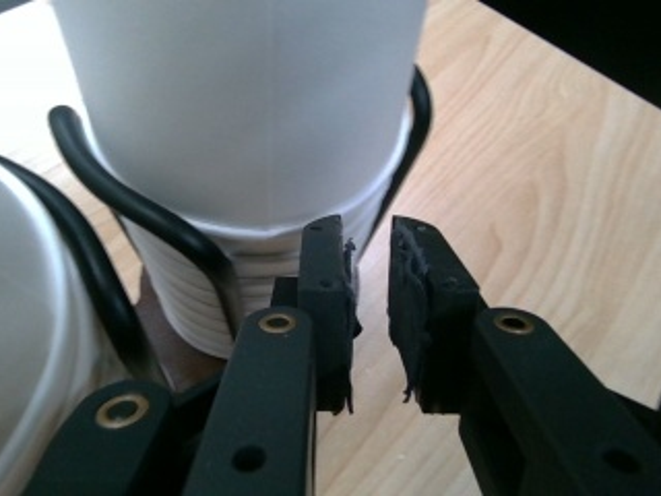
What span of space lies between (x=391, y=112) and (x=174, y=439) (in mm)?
77

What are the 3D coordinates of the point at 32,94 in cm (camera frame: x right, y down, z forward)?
(-18.7, -9.6, 27.5)

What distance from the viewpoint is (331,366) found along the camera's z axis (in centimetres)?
7.9

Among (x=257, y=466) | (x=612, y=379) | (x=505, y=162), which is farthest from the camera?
(x=505, y=162)

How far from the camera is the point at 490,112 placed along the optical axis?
1.069ft

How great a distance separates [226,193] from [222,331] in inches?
3.38

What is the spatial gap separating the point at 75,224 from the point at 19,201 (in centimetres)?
1.4

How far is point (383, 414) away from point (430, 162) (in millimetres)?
163

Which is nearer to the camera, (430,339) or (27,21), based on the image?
(430,339)

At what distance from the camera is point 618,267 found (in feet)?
0.896

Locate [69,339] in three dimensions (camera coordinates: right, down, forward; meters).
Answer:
(-0.047, 0.016, 0.079)

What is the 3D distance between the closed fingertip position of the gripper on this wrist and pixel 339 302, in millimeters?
38

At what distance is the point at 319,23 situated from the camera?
0.072 metres

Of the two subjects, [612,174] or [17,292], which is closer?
[17,292]

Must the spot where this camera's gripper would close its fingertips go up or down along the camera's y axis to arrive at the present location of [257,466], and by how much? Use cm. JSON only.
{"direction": "down", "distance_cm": 1.7}

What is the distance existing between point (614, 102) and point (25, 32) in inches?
17.11

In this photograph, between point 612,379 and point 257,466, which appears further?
point 612,379

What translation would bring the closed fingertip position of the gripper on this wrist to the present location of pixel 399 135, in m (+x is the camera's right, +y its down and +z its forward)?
(0.010, -0.037, 0.002)

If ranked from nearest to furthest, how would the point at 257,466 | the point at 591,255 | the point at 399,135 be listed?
the point at 257,466 < the point at 399,135 < the point at 591,255

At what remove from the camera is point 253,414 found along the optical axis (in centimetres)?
5.4

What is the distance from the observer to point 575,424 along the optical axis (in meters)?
0.053

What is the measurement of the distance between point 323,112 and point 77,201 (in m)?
0.210

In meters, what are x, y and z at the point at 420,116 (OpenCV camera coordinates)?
(0.028, -0.041, 0.139)

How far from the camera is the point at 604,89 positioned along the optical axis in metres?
0.358

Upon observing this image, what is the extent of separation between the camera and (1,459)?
0.068 m

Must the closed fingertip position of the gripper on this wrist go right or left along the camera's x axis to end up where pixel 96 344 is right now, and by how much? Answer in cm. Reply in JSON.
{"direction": "left", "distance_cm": 5.6}

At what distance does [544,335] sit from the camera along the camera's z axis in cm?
6.9
